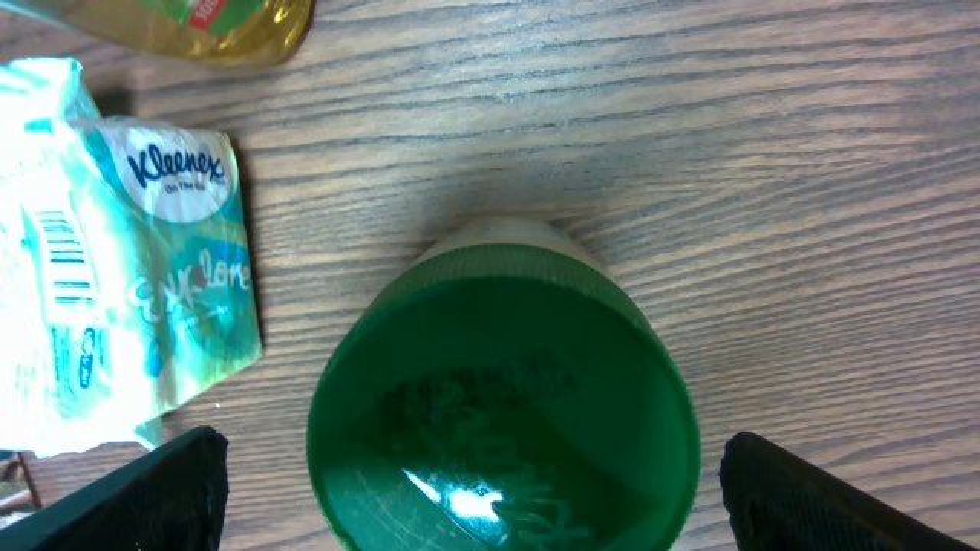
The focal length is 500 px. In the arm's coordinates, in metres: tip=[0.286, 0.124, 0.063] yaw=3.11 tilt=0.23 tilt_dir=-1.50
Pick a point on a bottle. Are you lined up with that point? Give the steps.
Bottle: pixel (212, 31)
Where the gripper would land: (484, 455)
Gap right in the image ≈ -0.067 m
Gap up in the image ≈ 0.085 m
Image right, in the arm's axes = (cos(yaw), sin(yaw)) = (cos(3.11), sin(3.11)) = (-1.000, 0.032)
Image up, in the arm's axes = (-sin(yaw), cos(yaw)) = (-0.032, -1.000)
Move = gap right · image right + gap up · image up = -0.067 · (-1.000, 0.032) + 0.085 · (-0.032, -1.000) = (0.064, -0.087) m
New position = tip + move = (0.286, 0.124) + (0.064, -0.087) = (0.350, 0.037) m
Distance to move = √(0.064² + (-0.087)²) = 0.108 m
Lined up (within 0.02 m)? 0.108 ≥ 0.02, so no
